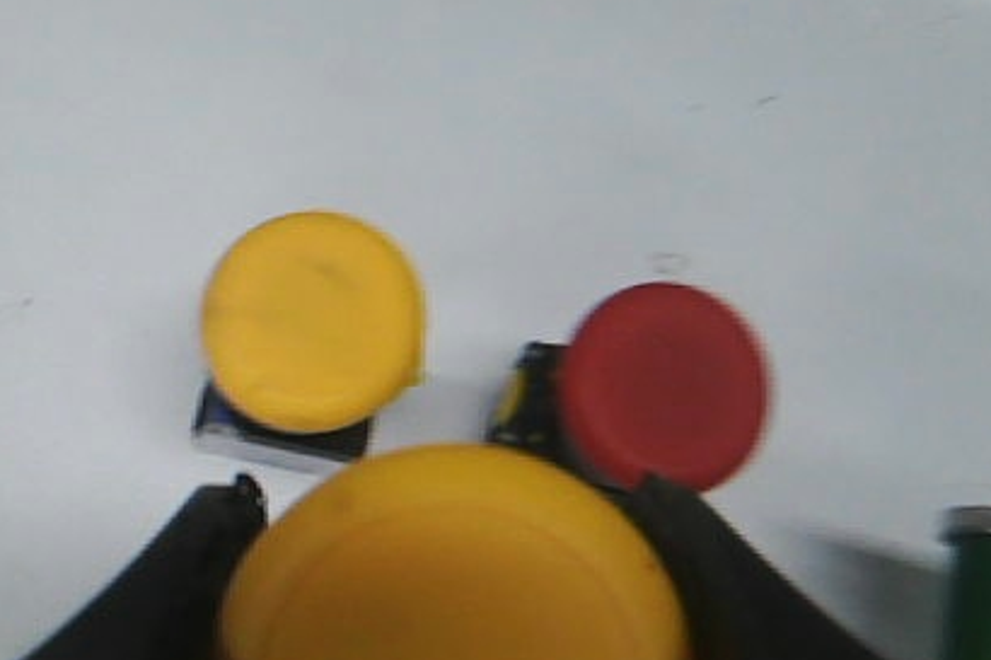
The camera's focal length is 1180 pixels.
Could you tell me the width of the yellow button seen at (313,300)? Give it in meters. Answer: The yellow button seen at (313,300): about 0.034 m.
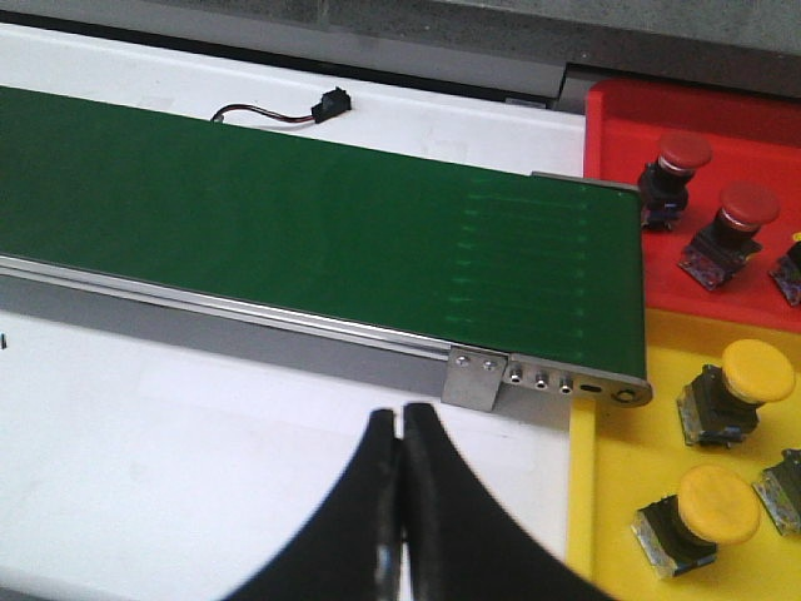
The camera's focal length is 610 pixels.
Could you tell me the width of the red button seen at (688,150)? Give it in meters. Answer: The red button seen at (688,150): about 0.036 m.
